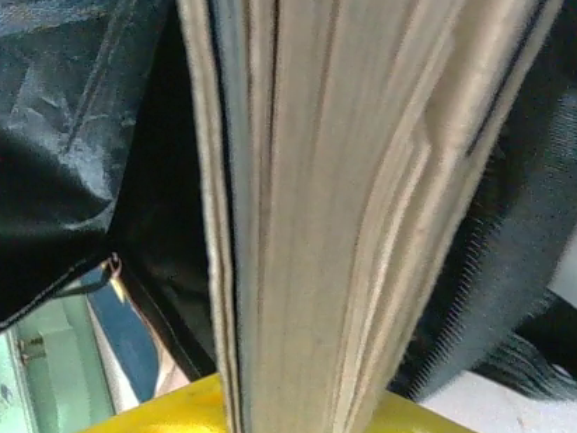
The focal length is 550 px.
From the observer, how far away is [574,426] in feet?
0.71

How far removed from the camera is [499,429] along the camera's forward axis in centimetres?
24.1

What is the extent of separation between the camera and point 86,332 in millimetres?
615

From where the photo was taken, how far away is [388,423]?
0.240ft

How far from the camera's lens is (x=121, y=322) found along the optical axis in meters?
0.52

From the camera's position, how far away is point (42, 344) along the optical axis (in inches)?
23.05

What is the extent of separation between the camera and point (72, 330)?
60.6 centimetres

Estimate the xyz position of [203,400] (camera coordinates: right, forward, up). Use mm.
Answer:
(-12, 79, -26)

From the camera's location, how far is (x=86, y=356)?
60.5cm

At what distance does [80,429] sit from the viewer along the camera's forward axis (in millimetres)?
577
